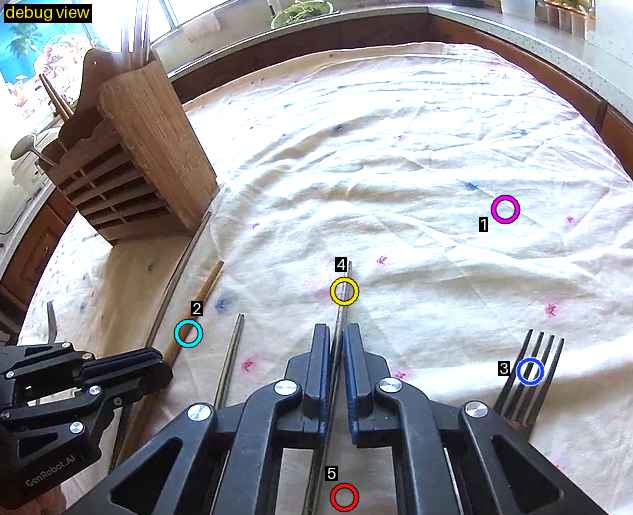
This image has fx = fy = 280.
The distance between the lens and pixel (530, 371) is 0.08 m.
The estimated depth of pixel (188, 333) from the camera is 0.15 m.
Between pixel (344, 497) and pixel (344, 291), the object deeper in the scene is pixel (344, 291).
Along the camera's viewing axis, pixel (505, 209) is 0.14 m out.
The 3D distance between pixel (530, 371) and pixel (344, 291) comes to 0.10 m.
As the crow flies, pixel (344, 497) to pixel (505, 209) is 0.17 m.
